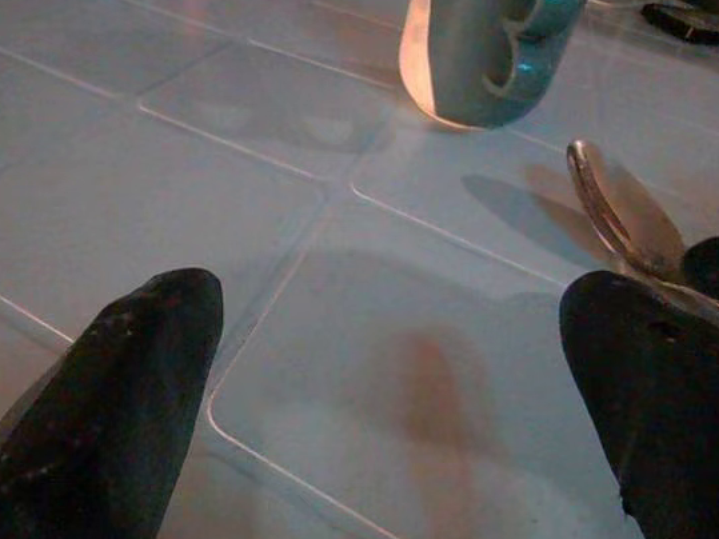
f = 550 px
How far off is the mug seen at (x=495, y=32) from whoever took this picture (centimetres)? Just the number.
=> 20.6
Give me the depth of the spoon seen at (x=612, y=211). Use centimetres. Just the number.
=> 18.9
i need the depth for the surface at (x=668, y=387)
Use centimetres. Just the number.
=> 6.9
